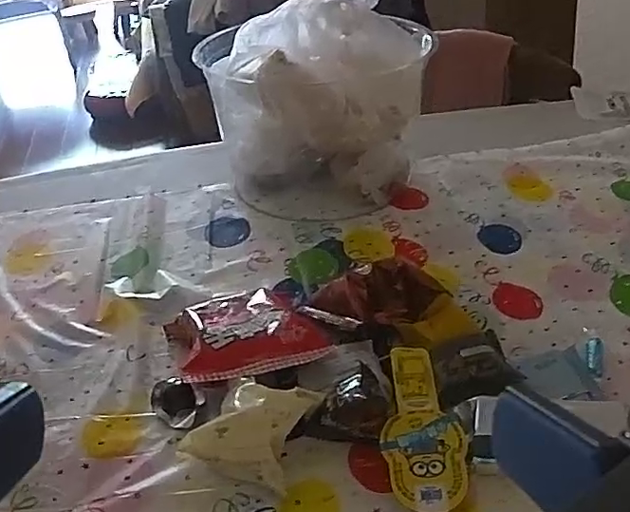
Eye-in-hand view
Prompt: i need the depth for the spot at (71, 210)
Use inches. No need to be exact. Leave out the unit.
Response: 28

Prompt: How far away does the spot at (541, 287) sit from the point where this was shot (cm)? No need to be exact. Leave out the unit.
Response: 55

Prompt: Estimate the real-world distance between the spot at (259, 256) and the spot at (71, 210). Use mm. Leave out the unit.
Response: 224

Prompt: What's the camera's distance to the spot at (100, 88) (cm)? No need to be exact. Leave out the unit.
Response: 278

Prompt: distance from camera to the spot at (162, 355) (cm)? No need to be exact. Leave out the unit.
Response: 51

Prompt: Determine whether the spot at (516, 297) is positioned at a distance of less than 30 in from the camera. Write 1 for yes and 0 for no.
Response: 1

